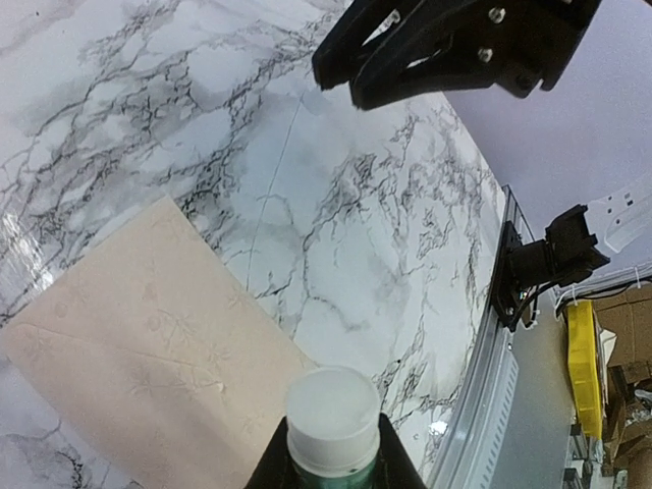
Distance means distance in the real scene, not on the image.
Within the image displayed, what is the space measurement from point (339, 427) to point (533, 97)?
0.617 metres

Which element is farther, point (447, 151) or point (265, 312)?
point (447, 151)

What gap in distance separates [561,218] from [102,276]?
1.579 feet

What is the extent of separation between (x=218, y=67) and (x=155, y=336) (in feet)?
0.604

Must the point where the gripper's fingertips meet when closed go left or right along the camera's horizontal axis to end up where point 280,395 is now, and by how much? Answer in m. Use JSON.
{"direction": "left", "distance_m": 0.029}

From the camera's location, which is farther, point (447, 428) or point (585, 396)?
point (585, 396)

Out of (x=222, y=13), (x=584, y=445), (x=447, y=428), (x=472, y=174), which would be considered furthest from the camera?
(x=584, y=445)

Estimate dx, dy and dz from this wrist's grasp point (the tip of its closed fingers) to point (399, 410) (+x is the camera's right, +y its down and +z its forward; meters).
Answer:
(0.049, 0.064, 0.140)

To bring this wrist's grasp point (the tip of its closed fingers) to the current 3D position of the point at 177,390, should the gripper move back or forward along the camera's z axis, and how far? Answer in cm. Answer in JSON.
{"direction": "forward", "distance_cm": 4.7}

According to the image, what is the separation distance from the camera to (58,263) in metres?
0.120

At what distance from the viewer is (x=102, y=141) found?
14.7 cm

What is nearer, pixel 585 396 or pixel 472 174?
pixel 472 174

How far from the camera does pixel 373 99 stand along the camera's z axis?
0.354 ft

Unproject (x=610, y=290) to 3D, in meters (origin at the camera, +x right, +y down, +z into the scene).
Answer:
(0.590, 0.083, 0.562)

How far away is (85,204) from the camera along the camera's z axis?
0.135m

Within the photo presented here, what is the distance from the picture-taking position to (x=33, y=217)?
11.5cm

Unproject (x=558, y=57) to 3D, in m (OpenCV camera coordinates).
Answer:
(0.096, -0.082, 0.108)

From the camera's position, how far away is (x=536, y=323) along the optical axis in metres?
0.480

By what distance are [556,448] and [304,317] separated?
600 mm

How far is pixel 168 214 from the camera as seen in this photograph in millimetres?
162

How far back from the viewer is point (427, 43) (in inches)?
3.76

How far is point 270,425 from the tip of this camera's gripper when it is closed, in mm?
88

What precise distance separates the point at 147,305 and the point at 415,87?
148 mm

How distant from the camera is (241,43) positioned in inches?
9.23

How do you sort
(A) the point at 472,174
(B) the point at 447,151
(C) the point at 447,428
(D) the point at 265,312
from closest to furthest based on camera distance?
(D) the point at 265,312
(C) the point at 447,428
(B) the point at 447,151
(A) the point at 472,174

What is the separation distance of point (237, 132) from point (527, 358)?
1.554 feet

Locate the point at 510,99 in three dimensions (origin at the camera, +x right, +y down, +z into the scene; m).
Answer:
(0.307, -0.262, 0.498)
